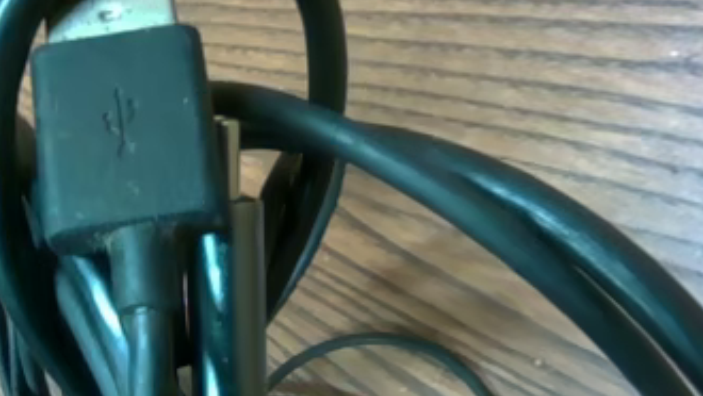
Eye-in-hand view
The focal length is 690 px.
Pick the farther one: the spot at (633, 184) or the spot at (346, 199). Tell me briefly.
I'd go with the spot at (346, 199).
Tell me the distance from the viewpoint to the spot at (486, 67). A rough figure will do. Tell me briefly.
Its depth is about 21 centimeters.
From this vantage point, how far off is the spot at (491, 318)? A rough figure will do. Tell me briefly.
I'd estimate 19 centimeters.
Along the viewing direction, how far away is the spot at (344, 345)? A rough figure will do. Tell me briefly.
Roughly 21 centimeters from the viewpoint.
